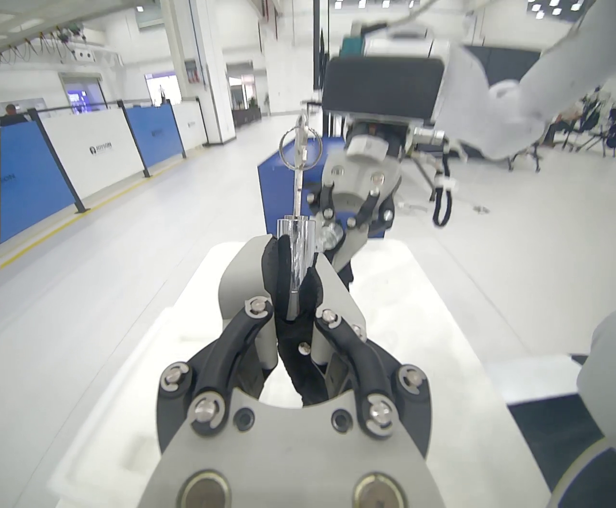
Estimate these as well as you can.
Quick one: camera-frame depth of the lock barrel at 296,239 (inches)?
Approximately 4.6 in
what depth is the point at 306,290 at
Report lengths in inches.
Approximately 4.4 in
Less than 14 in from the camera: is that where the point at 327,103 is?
Yes
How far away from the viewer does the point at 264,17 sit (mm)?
Approximately 5434 mm
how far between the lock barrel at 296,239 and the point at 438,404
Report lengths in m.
Approximately 0.363 m
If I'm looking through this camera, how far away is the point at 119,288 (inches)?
Approximately 59.8 in
